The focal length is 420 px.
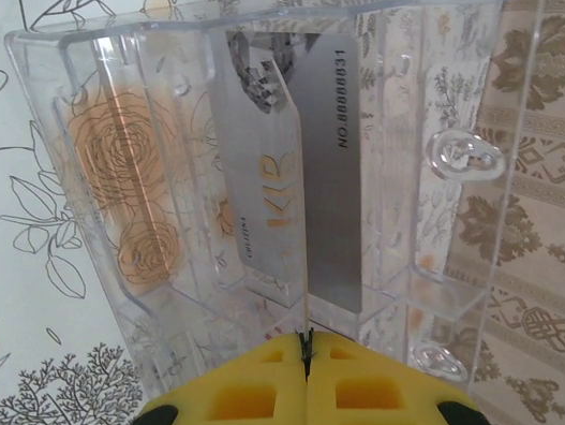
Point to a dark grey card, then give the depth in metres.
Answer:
(329, 154), 0.114 metres

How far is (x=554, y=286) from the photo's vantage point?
1.118 feet

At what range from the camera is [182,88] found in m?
0.147

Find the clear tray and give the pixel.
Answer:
(469,78)

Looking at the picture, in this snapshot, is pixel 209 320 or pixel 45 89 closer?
pixel 45 89

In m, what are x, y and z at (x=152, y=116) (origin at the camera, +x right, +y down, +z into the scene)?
(-0.045, -0.034, 0.147)

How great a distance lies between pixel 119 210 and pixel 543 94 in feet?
1.049

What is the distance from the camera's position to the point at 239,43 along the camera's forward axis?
0.390ft

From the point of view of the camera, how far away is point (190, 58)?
13.3cm

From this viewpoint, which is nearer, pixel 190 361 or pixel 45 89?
pixel 45 89

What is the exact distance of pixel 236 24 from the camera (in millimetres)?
120

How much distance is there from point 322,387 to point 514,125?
0.337 meters

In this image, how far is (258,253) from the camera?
15.1 centimetres

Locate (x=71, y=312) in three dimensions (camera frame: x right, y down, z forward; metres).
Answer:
(-0.075, 0.036, 0.153)

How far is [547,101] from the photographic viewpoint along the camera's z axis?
12.26 inches

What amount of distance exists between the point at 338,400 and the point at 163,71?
0.390 ft

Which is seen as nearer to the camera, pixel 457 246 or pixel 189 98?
pixel 189 98

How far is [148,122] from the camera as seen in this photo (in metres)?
0.147

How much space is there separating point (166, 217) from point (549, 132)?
0.303 metres
